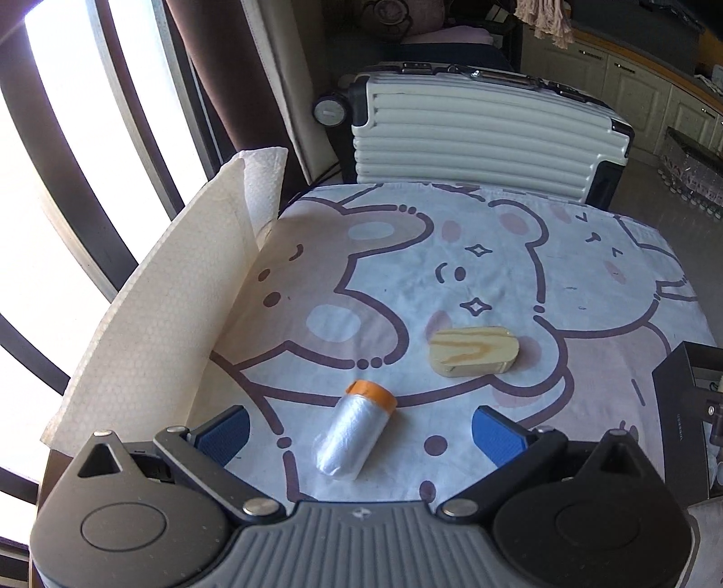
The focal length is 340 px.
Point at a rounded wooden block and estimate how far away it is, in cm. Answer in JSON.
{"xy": [472, 351], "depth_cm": 32.2}
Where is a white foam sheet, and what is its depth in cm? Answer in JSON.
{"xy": [172, 290], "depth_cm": 29.8}
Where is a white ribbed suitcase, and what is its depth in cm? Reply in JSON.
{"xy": [479, 136], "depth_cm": 44.2}
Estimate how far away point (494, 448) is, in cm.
11.5
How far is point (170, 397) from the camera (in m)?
0.30
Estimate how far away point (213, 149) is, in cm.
48.4
